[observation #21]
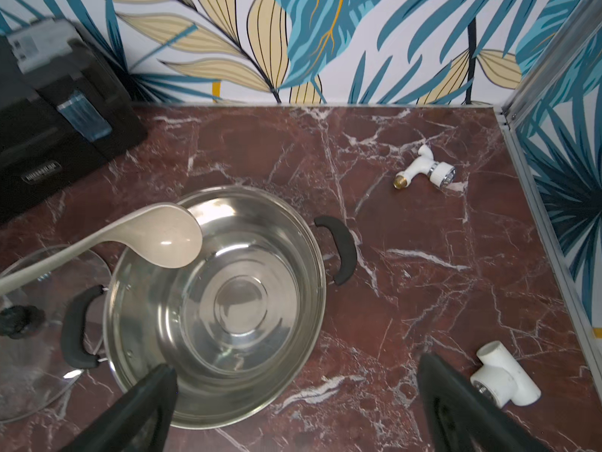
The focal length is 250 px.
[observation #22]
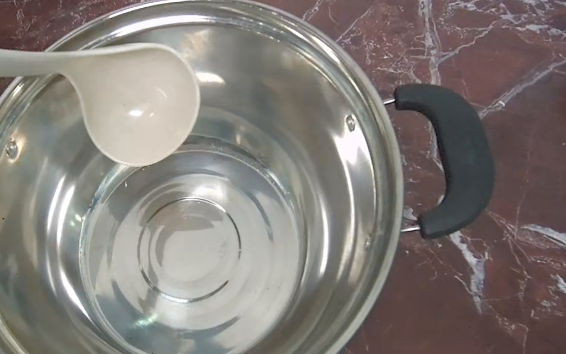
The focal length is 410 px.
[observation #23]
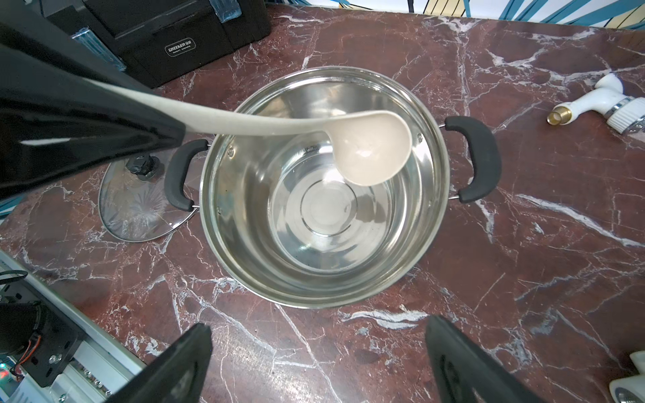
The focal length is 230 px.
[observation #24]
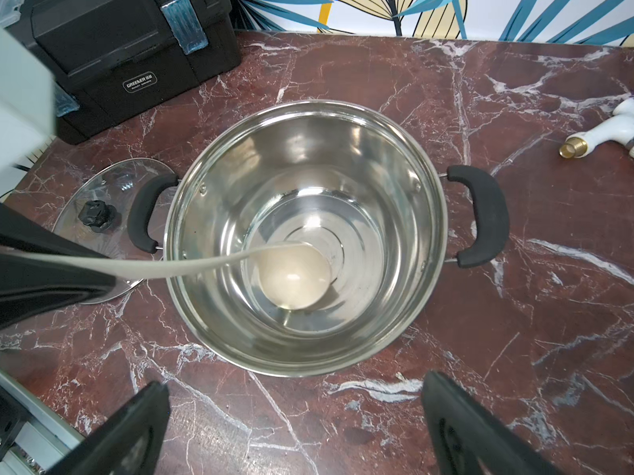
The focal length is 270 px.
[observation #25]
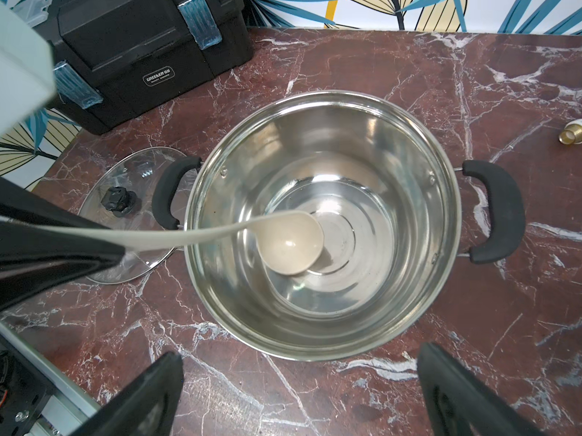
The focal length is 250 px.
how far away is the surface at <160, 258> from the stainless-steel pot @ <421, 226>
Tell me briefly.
Looks like 36.8 cm.

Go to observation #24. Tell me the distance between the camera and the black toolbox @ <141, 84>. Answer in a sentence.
The camera is 46.5 cm from the black toolbox @ <141, 84>.

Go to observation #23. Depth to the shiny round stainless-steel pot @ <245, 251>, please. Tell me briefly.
About 25.4 cm.

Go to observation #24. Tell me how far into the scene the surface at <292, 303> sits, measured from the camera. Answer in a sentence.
It's roughly 31.1 cm from the lens.

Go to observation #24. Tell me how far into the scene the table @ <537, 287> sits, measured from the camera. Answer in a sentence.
Its depth is about 31.2 cm.

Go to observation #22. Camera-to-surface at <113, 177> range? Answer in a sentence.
I'd estimate 34.4 cm.

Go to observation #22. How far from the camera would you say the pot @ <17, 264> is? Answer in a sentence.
The pot @ <17, 264> sits about 23.6 cm away.

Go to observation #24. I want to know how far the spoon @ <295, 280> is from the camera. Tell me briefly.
30.3 cm or so.

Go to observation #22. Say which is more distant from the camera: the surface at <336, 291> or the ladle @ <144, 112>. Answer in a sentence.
The ladle @ <144, 112> is the more distant one.

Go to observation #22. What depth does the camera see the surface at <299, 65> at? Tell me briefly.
Roughly 29.2 cm from the viewpoint.

